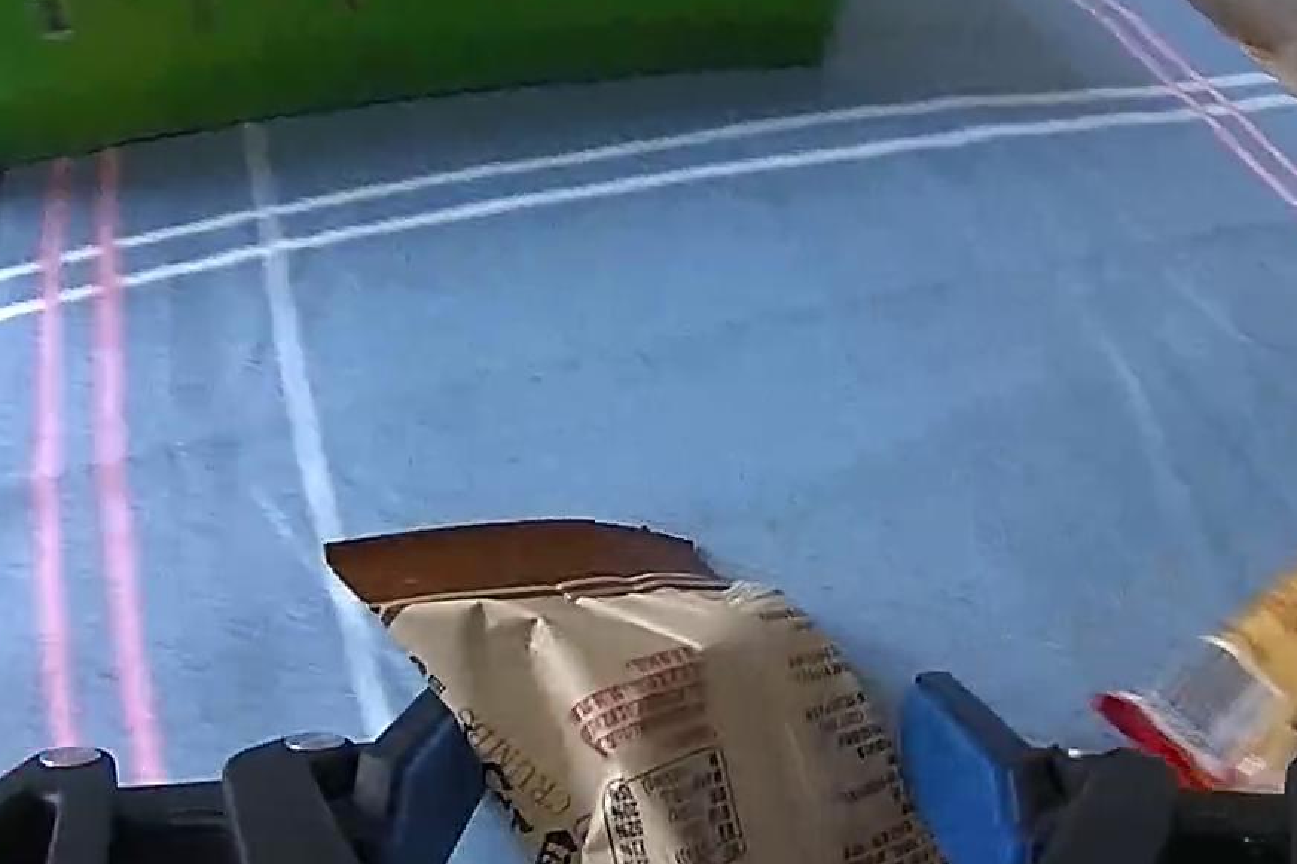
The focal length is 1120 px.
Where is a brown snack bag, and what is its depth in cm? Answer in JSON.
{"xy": [693, 771], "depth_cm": 12.7}
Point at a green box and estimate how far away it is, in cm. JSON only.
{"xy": [98, 18], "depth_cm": 22.0}
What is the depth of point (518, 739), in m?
0.127
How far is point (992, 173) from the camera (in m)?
0.275
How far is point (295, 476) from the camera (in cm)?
19.2
